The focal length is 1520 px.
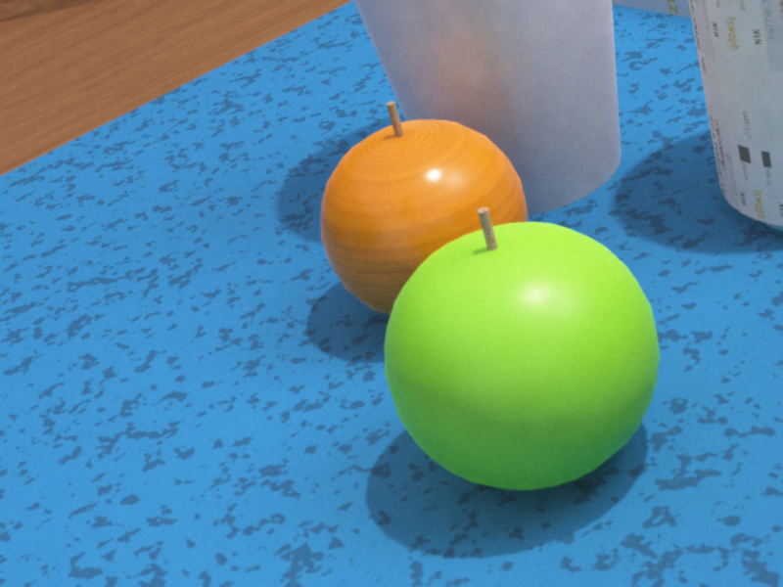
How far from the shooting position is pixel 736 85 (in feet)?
1.36

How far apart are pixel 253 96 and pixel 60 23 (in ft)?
8.30

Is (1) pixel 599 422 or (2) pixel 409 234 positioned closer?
(1) pixel 599 422

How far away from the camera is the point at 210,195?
56.4 cm

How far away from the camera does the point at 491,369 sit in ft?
1.09

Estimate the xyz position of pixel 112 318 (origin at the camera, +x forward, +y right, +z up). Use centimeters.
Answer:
(50.1, -9.2, -0.8)

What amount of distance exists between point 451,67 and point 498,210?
0.06 meters

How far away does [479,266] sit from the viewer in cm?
34.6

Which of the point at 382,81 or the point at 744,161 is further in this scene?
the point at 382,81

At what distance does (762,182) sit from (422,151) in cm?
9.6

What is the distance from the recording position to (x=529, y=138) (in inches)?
18.47

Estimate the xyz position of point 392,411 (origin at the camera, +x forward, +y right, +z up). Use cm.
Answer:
(41.3, 0.0, -3.2)

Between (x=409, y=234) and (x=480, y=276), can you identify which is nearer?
(x=480, y=276)

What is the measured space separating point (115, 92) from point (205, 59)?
0.544 ft

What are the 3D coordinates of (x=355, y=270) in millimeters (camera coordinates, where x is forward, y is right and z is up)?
(425, -10, 6)

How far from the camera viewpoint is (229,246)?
52.4 cm

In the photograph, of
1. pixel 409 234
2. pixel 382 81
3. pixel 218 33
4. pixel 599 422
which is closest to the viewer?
pixel 599 422

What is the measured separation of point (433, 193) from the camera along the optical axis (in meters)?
0.41

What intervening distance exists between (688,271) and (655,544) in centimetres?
11.5

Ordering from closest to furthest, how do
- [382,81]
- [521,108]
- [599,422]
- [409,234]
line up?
[599,422], [409,234], [521,108], [382,81]

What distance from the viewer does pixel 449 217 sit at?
1.356 ft

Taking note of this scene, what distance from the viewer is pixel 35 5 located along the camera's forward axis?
10.298ft

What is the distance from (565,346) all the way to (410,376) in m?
0.04
